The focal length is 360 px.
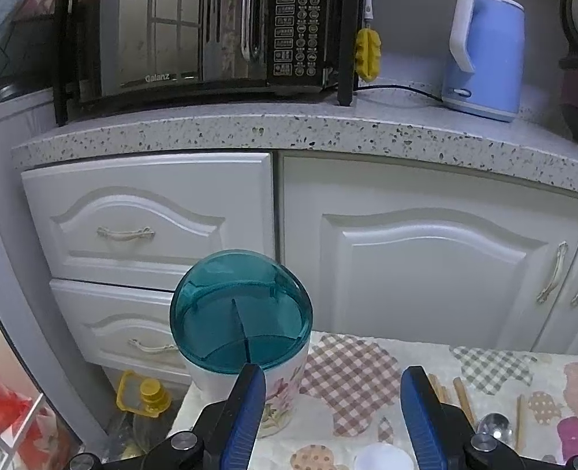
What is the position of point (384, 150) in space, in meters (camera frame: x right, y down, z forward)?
(0.104, -0.097, 0.383)

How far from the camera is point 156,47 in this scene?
474mm

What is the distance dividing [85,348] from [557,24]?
1.30 meters

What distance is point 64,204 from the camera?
0.49m

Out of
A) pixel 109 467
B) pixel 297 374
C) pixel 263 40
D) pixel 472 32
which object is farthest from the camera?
pixel 472 32

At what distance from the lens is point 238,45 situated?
45.3cm

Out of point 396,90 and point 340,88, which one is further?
point 396,90

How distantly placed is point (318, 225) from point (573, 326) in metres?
0.47

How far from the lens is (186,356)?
0.25 meters

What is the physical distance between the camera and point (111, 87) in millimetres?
518

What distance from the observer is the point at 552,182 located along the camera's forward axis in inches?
13.67

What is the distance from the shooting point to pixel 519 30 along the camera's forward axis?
47.2 cm

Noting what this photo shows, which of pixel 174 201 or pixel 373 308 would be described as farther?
pixel 373 308

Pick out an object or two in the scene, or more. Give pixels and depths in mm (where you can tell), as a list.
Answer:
- metal spoon (495, 426)
- teal domed lid (241, 318): 332 mm
- microwave (198, 23): 447 mm
- oil bottle (146, 404): 539 mm

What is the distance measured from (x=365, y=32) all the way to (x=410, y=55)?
7.84 inches

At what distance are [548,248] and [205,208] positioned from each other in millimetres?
477

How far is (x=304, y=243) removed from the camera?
1.578ft

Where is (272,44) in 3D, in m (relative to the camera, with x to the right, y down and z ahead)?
(-0.029, -0.267, 0.446)
